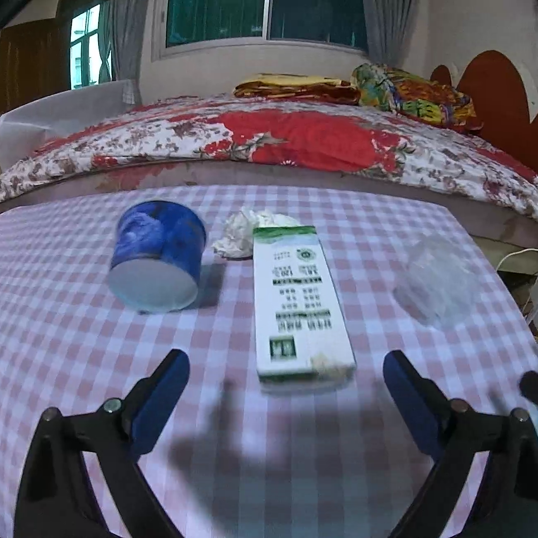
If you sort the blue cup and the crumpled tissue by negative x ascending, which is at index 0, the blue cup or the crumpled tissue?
The crumpled tissue.
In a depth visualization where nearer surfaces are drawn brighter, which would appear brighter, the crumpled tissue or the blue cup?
The blue cup.
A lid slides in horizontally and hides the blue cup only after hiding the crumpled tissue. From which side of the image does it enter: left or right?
Right.
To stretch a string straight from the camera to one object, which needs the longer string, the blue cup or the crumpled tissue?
The crumpled tissue.
